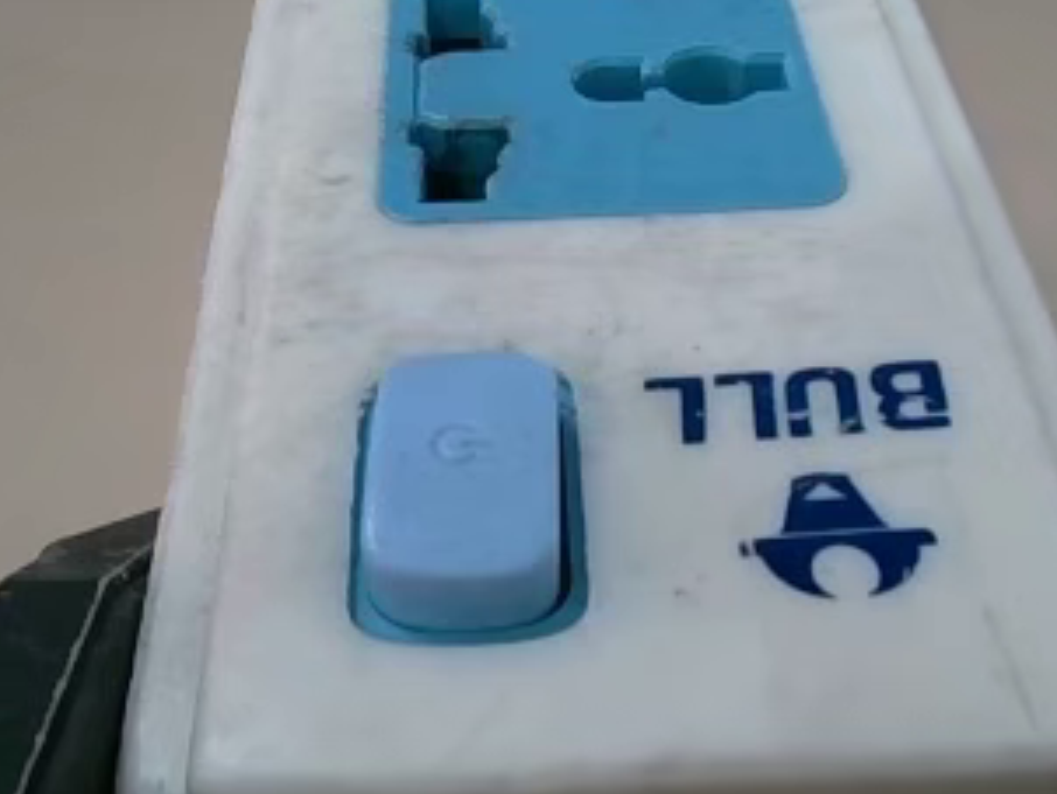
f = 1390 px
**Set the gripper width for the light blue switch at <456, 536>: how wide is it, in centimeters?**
1.0

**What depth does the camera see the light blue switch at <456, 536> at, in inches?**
2.7

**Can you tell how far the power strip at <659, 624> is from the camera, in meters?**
0.070

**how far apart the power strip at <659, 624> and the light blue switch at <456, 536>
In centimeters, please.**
1.1

